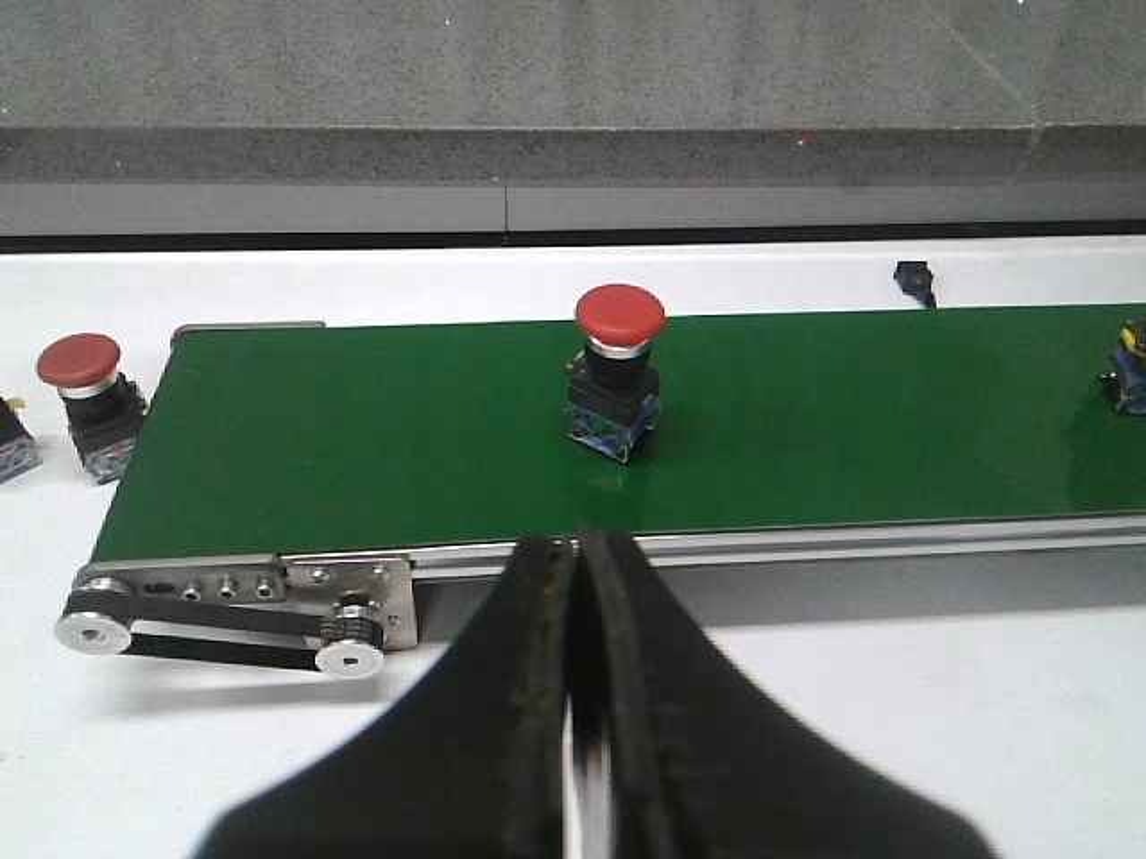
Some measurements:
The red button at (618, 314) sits thirty-six centimetres from the camera.
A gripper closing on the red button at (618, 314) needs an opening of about four centimetres.
